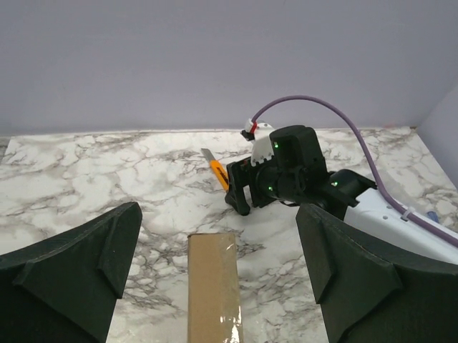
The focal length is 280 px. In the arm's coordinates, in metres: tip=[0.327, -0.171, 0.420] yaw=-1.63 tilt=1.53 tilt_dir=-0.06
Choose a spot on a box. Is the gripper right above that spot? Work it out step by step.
Box: pixel (213, 305)
Where the gripper would land: (199, 307)
Gap right in the image ~ 0.016 m
Gap up in the image ~ 0.002 m
Image right, in the arm's axes = (cos(yaw), sin(yaw)) = (cos(-1.63), sin(-1.63)) = (-0.059, -0.998)
Image up, in the arm's axes = (-sin(yaw), cos(yaw)) = (0.998, -0.059)
Move = gap right * image right + gap up * image up = 0.016 * (-0.059, -0.998) + 0.002 * (0.998, -0.059) = (0.001, -0.016) m
Goal = tip + move = (0.327, -0.171) + (0.001, -0.016) = (0.328, -0.187) m
Distance to move = sqrt(0.001**2 + (-0.016)**2) = 0.016 m
Lined up (within 0.02 m)? 0.016 < 0.02, so yes
